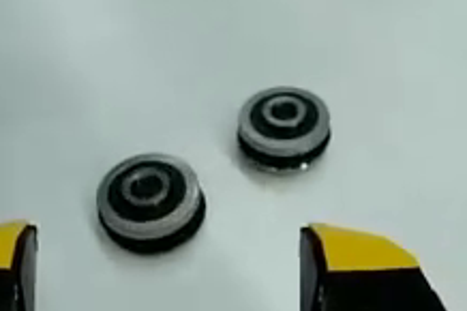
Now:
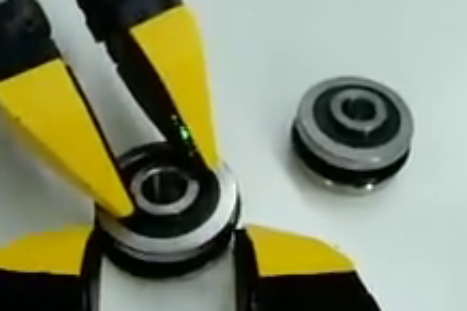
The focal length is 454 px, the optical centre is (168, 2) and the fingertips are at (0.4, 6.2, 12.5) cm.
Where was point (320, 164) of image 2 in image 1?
[260, 155]
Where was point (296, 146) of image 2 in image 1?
[240, 144]
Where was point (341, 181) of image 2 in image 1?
[280, 166]
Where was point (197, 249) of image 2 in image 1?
[177, 228]
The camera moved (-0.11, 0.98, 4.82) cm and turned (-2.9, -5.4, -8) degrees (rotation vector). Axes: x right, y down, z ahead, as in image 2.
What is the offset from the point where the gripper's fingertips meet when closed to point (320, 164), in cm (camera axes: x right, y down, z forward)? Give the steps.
Same point in image 1: (260, 155)
Lens distortion: too large to triangulate
Depth ≈ 13.5 cm
Right of the camera ≈ 4.9 cm
Down from the camera ≈ 5.2 cm
From the fingertips = (right, down, depth) − fingertips = (4.9, 5.2, 13.5) − (0.4, 6.2, 12.5) = (4.5, -1.0, 1.0) cm
Between the fingers? maybe
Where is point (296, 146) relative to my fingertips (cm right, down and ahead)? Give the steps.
Same point in image 1: (240, 144)
Lens distortion: too large to triangulate
Depth ≈ 14.4 cm
Right of the camera ≈ 4.3 cm
Down from the camera ≈ 4.9 cm
From the fingertips = (right, down, depth) − fingertips = (4.3, 4.9, 14.4) − (0.4, 6.2, 12.5) = (3.9, -1.3, 1.9) cm
Between the fingers? no
